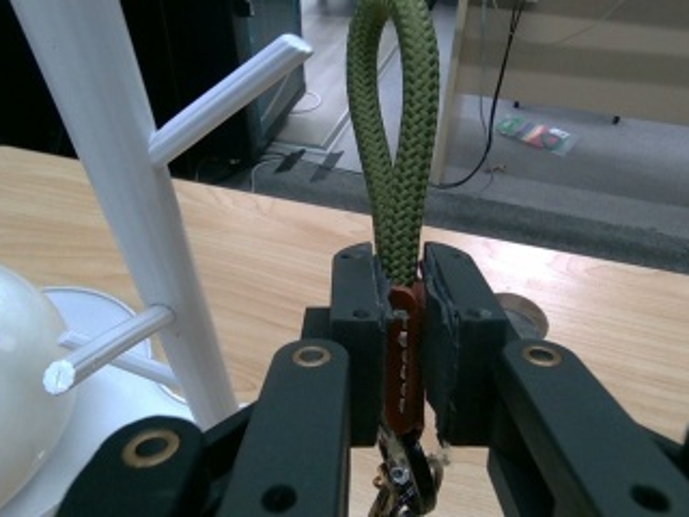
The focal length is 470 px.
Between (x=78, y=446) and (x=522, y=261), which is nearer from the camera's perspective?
(x=78, y=446)

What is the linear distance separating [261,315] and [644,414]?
24.9 centimetres

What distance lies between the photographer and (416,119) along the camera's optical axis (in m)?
0.088

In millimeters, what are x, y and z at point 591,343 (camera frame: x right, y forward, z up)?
(166, 308, -57)

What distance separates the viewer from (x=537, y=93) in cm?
128.5

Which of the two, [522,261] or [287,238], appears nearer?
[522,261]

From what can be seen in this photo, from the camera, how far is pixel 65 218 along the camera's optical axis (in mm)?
416

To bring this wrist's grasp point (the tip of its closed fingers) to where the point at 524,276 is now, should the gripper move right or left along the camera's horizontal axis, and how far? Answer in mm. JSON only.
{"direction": "right", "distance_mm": 126}

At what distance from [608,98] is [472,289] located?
1.429 m

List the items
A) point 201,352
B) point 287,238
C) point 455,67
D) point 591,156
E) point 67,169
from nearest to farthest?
point 201,352
point 287,238
point 67,169
point 455,67
point 591,156

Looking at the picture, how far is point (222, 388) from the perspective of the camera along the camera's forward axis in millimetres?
194

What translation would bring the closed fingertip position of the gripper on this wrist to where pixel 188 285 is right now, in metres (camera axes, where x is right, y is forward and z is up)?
(-0.063, 0.040, -0.002)

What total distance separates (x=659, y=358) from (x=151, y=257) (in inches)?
12.43

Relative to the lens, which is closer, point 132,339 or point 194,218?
point 132,339

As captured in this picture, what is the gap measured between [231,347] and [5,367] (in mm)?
136

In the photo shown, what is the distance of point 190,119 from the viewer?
0.383 ft

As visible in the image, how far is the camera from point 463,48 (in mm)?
1264

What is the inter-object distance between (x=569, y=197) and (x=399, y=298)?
1669 millimetres

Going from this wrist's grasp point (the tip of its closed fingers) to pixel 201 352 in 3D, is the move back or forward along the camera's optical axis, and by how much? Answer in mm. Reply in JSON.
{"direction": "forward", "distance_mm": 61}

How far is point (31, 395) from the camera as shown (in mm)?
201

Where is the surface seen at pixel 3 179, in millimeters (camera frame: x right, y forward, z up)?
(-331, 462, 76)

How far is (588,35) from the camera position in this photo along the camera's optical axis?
116.0 centimetres

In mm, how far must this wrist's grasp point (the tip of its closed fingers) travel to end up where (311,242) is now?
280

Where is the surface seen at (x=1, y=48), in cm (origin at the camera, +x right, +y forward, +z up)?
(-84.2, 117.1, 51.6)

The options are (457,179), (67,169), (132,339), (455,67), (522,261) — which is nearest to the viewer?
(132,339)

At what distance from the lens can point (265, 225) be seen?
16.03 inches

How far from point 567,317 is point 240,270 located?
0.244 metres
